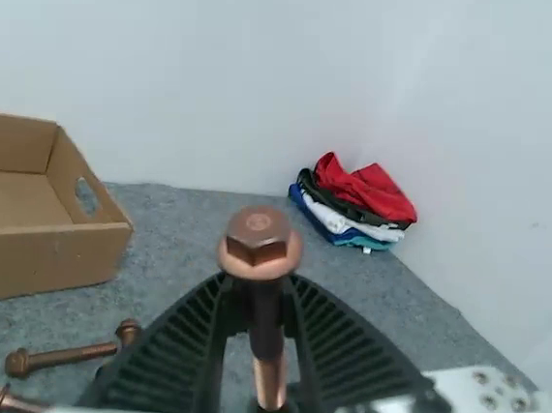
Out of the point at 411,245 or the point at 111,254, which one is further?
the point at 411,245

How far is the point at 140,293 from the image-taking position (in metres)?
0.41

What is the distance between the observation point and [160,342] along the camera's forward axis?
0.10 metres

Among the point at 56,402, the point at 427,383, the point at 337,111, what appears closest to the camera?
the point at 427,383

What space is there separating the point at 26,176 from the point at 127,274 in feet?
0.54

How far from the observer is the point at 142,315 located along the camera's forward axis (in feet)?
1.29

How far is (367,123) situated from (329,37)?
20.8 centimetres

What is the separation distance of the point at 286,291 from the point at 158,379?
4.4 cm

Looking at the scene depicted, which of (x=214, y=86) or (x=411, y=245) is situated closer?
(x=214, y=86)

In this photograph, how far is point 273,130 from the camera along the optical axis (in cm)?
67.8

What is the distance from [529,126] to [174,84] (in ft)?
1.64

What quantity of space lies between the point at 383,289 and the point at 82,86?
1.572 feet

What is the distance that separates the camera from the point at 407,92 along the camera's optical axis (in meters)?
0.77

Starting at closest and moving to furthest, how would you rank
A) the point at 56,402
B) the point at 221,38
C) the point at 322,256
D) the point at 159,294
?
the point at 56,402, the point at 159,294, the point at 221,38, the point at 322,256

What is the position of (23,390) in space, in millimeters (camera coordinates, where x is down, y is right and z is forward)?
(121, -165, 291)

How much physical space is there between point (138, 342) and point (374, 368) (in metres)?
0.05

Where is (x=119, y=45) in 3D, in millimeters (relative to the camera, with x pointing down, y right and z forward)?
(-174, -169, 479)

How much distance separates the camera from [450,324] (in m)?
0.65

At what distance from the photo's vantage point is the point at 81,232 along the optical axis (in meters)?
0.34

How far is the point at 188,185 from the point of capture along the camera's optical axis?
64.5 centimetres

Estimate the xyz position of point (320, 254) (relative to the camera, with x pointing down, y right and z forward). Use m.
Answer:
(0.072, 0.066, 0.648)

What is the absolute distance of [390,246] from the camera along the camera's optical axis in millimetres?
760

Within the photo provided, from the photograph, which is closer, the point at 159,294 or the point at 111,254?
the point at 111,254
